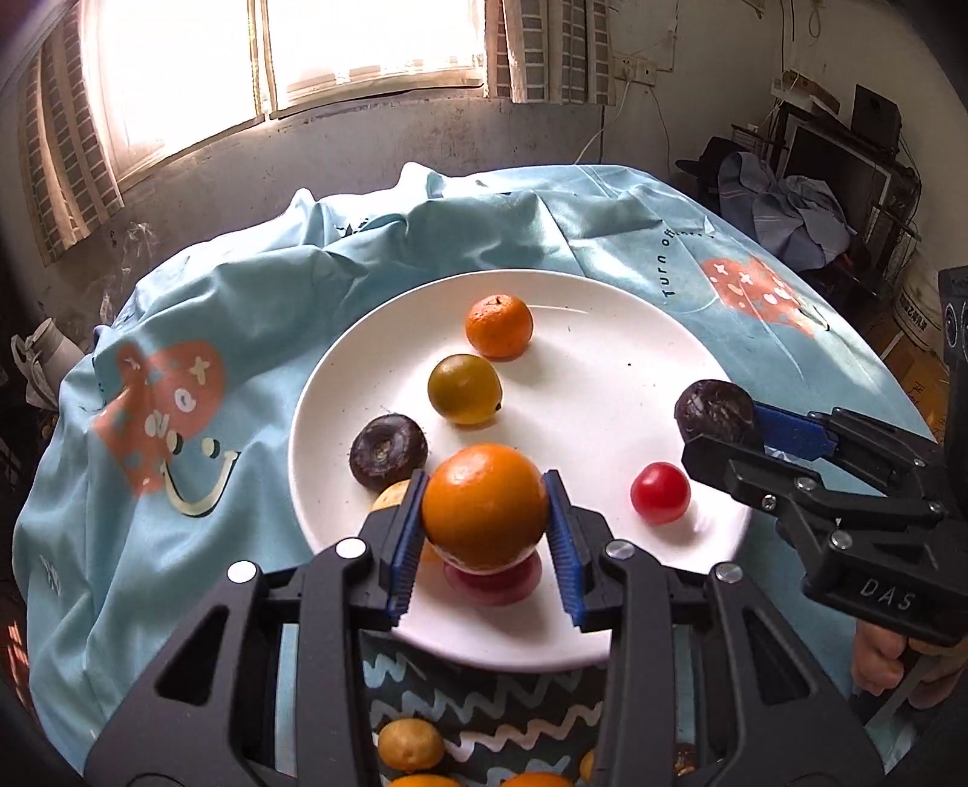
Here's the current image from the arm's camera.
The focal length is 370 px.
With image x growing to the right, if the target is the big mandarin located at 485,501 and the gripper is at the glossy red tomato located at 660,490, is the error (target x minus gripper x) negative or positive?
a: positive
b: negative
b: negative
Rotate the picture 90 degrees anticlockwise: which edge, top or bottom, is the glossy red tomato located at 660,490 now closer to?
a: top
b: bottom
a: top
